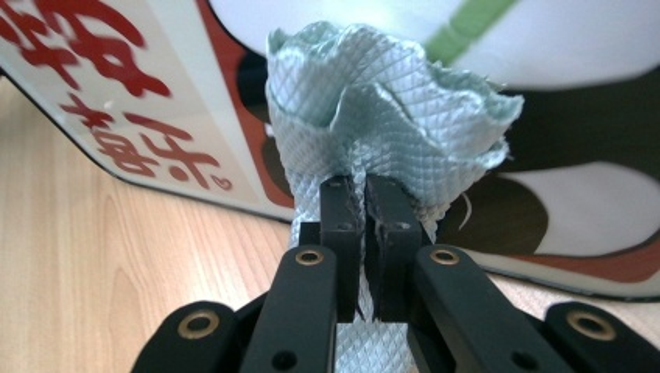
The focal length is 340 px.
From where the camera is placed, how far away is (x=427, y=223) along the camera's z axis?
9.7 cm

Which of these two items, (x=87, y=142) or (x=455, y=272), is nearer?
(x=455, y=272)

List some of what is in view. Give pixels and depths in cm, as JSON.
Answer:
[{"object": "cloth", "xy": [389, 101], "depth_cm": 8.1}]

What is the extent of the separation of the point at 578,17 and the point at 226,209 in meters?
0.178

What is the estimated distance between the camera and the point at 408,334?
7.7 centimetres

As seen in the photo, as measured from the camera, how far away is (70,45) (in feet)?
0.439

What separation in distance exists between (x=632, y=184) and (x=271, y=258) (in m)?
0.145

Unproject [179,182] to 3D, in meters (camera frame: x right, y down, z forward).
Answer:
(-0.084, -0.003, 0.192)

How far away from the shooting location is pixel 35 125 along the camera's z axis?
1.026 ft

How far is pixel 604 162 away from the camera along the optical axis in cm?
8.1

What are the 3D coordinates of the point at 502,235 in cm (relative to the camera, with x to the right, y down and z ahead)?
(6.0, 1.6, 11.5)

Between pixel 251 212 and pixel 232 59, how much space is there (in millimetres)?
96

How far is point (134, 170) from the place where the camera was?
206mm

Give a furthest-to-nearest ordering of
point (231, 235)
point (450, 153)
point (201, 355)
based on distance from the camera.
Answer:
1. point (231, 235)
2. point (450, 153)
3. point (201, 355)

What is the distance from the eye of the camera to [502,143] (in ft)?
0.250

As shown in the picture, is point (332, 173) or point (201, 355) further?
point (332, 173)

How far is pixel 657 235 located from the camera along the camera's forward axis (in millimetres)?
90

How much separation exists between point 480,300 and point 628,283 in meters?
0.087
